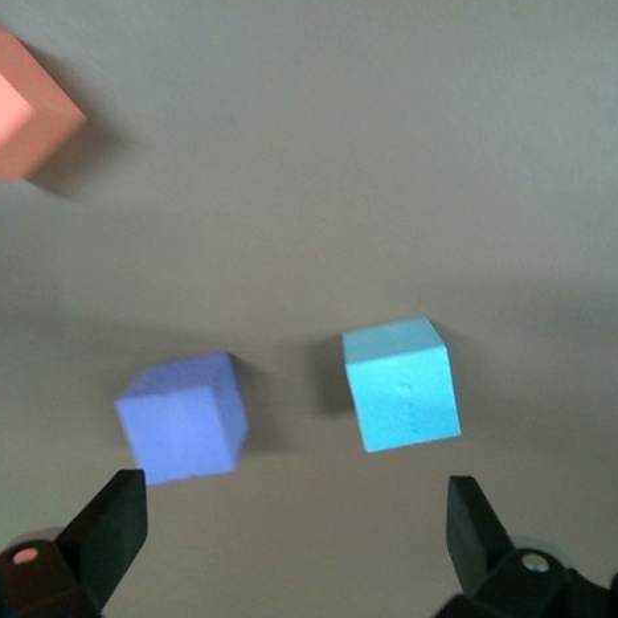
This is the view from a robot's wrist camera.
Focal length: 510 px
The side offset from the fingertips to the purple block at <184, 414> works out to 7.8 centimetres left.
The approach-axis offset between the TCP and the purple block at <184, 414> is 14.4 centimetres.
